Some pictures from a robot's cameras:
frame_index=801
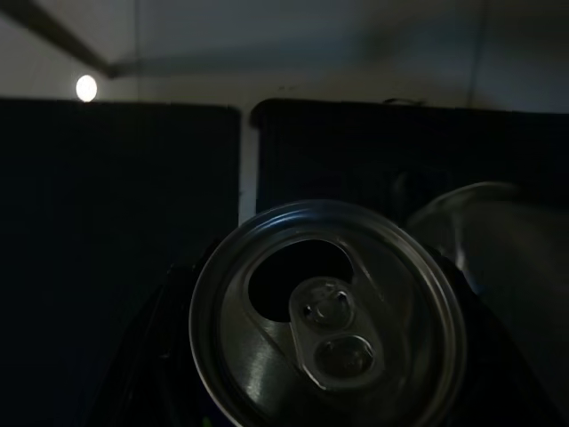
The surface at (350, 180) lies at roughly 0.529m from the camera.
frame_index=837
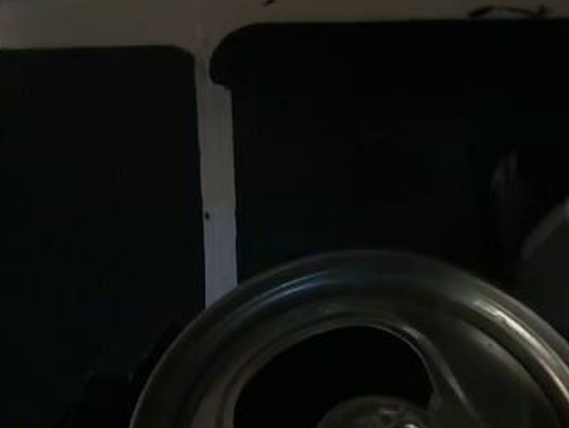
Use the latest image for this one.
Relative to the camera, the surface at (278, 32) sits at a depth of 0.602m.
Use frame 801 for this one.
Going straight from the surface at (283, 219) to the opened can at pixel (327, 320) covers 0.026m.
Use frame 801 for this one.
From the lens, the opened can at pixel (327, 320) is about 0.077m away.
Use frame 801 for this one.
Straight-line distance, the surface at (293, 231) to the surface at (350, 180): 0.456m.
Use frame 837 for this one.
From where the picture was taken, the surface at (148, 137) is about 0.608m away.
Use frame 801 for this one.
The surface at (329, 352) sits 0.073m from the camera.
